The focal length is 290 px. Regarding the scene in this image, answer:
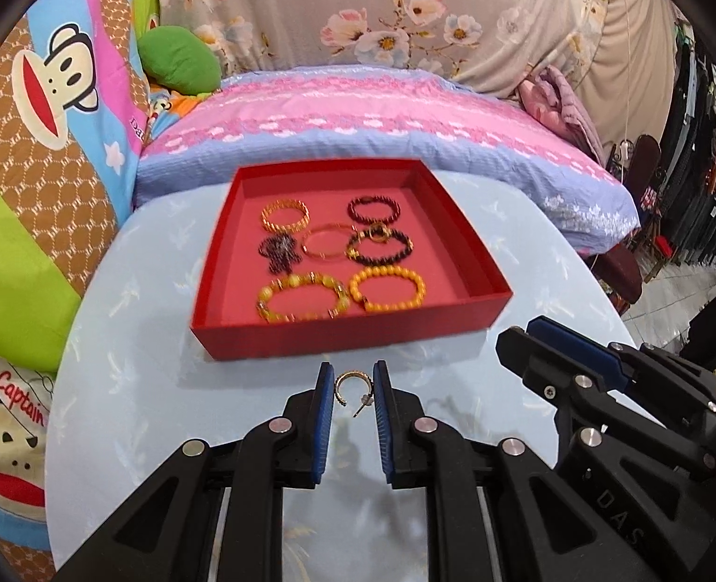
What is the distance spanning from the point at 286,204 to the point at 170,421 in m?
0.273

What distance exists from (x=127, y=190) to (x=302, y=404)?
0.483 meters

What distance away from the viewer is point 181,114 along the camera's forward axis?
0.521 m

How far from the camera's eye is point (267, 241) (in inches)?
11.50

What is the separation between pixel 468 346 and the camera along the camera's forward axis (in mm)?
231

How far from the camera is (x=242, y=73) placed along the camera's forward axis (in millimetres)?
829

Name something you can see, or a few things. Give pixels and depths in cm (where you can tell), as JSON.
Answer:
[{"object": "gold clasp", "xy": [378, 231], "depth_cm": 31.5}, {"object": "worktop", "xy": [141, 366], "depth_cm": 19.4}, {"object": "small gold hoop earring", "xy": [347, 389]}]

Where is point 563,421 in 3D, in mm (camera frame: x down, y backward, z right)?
(42, -69, 67)

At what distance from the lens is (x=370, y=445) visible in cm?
17.8

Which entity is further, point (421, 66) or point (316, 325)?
point (421, 66)

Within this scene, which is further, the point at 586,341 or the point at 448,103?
the point at 448,103

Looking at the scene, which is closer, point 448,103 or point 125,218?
point 125,218

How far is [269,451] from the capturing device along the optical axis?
0.066m

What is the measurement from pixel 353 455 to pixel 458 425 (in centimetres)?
8.0

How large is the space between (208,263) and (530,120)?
1.219m

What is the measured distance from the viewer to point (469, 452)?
0.210 ft

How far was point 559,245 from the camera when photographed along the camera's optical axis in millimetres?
342

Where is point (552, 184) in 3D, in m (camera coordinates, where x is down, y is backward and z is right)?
(-0.227, -0.479, 0.413)
